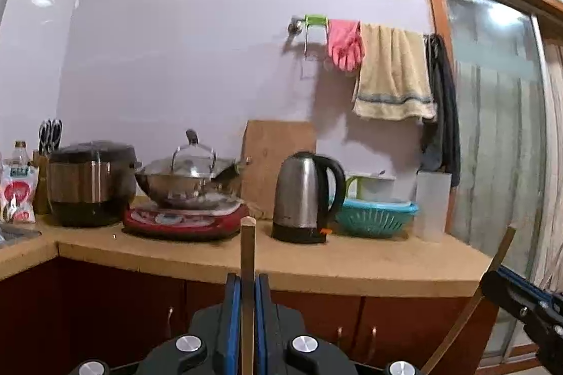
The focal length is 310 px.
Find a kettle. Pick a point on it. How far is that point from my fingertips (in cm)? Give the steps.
Where the fingertips would meet: at (247, 288), depth ≈ 13.1 cm
Kettle: at (302, 214), depth ≈ 77.3 cm
Ahead = object depth − fingertip depth = 77.3 − 13.1 = 64.2 cm
Right of the fingertips ≈ 13.6 cm
Down from the fingertips ≈ -1.6 cm
Distance = √(ahead² + right² + down²) = √(64.2² + 13.6² + (-1.6)²) = 65.6 cm
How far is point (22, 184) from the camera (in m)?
0.810
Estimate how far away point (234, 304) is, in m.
0.102
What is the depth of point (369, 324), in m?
0.577
